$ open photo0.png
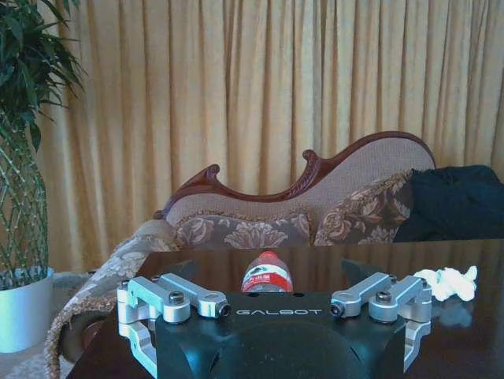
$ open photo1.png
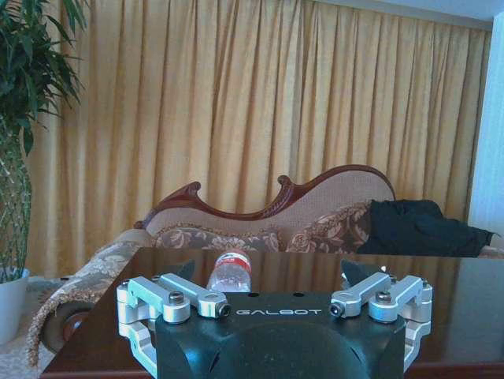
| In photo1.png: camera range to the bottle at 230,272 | 0.47 meters |
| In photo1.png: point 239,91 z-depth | 2.42 meters |
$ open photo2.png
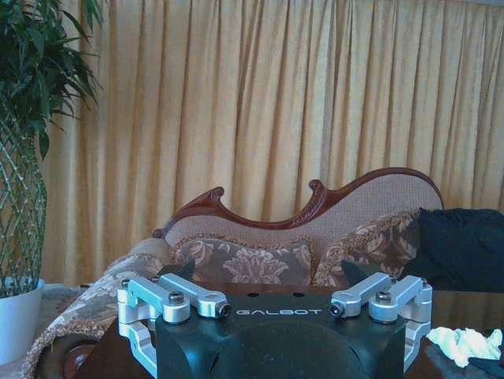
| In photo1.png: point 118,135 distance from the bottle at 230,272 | 2.13 meters |
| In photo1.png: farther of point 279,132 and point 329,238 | point 279,132 |
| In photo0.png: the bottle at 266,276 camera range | 0.37 meters |
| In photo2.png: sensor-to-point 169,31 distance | 2.13 meters |
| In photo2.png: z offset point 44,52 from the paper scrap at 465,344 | 1.04 meters |
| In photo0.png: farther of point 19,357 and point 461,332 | point 19,357 |
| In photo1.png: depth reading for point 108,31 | 2.21 meters |
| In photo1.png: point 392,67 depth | 2.61 meters |
